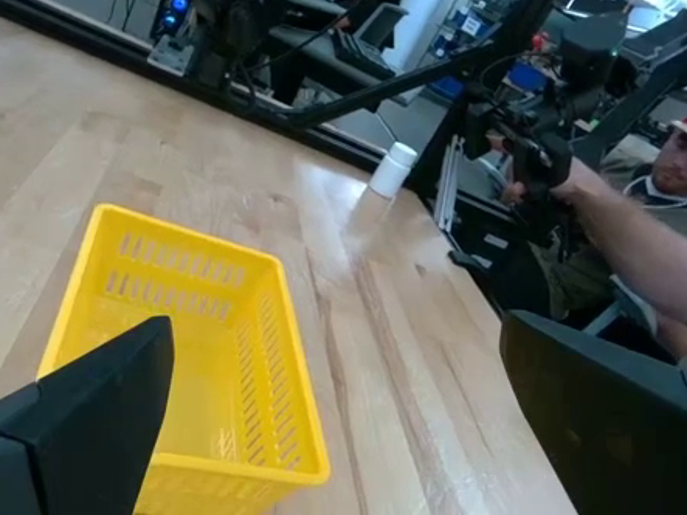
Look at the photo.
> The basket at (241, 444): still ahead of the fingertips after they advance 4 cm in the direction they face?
Yes.
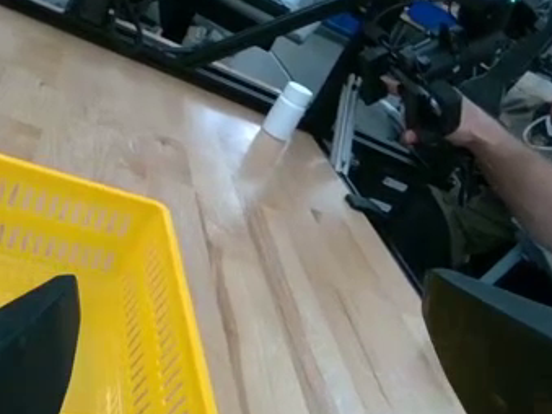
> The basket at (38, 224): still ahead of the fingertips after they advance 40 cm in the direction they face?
No.
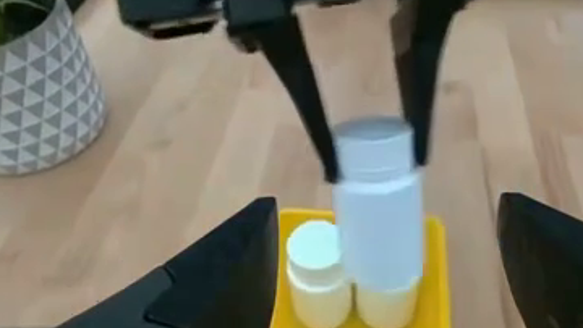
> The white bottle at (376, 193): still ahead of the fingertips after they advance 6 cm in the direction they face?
Yes.
